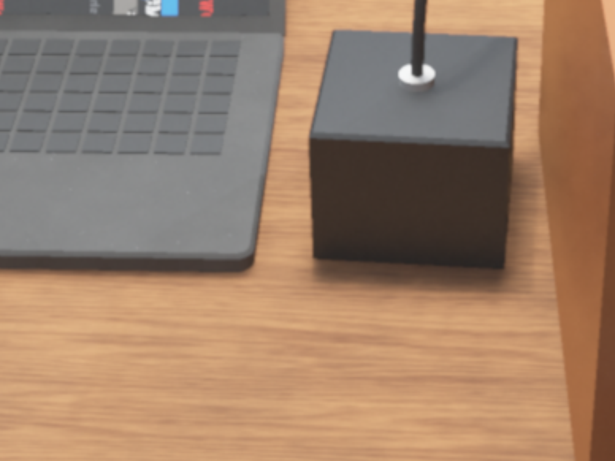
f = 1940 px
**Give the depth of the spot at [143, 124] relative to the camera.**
about 103.5 cm

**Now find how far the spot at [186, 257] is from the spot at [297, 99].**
about 16.3 cm

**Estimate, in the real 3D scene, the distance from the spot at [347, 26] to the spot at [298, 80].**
about 6.3 cm

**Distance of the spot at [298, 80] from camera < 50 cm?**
no

